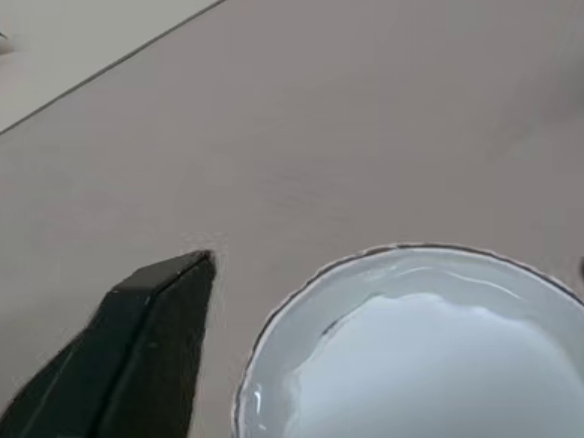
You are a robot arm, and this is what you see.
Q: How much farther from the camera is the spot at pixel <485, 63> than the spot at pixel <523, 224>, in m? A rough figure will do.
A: Roughly 0.07 m.
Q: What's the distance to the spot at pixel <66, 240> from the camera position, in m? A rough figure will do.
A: Roughly 0.22 m.
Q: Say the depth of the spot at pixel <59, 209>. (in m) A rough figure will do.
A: Roughly 0.23 m.
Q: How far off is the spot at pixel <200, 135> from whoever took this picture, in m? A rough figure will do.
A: Roughly 0.26 m.
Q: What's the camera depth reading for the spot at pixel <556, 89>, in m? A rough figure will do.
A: Roughly 0.26 m.
